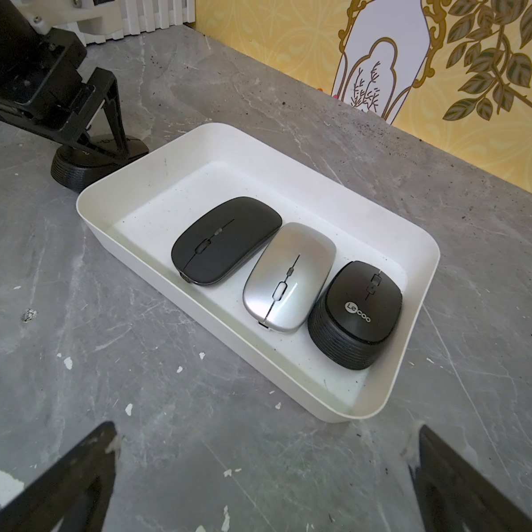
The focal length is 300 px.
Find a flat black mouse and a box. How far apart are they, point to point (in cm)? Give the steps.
Flat black mouse: pixel (225, 240), depth ≈ 26.9 cm
Box: pixel (88, 203), depth ≈ 25.8 cm
Difference across the image ≈ 12.1 cm
Depth difference = 26.9 - 25.8 = 1.1 cm
Distance = sqrt(difference across the image^2 + depth difference^2) = sqrt(12.1^2 + 1.1^2) = 12.1 cm
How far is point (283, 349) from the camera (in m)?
0.23
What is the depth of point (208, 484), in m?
0.18
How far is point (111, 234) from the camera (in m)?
0.28
